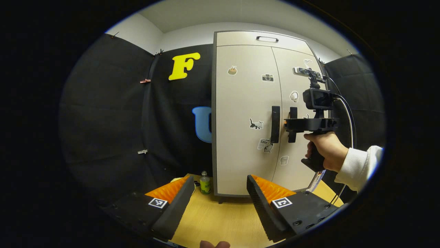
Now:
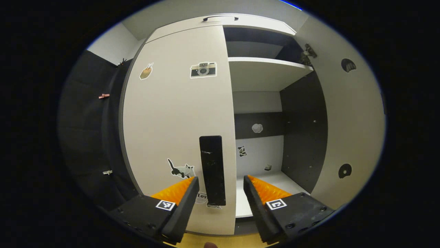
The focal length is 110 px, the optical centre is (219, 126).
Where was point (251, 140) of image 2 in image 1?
hidden
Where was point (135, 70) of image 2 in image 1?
[222, 67]
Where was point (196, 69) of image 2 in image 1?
[264, 77]
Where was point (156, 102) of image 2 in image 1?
[245, 90]
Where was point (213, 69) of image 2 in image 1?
[272, 78]
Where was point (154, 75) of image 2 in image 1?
[240, 75]
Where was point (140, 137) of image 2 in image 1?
[233, 107]
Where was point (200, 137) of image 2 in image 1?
[272, 106]
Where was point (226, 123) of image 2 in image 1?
[278, 103]
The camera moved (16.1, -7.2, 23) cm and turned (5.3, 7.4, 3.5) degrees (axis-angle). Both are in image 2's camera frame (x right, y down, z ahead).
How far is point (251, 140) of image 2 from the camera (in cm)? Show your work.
Match in image 1: hidden, so can't triangulate
Depth by eye ≈ 48.3 cm
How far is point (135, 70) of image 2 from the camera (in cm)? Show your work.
Match in image 1: (222, 67)
Lens distortion: too large to triangulate
Depth by eye ≈ 18.9 cm
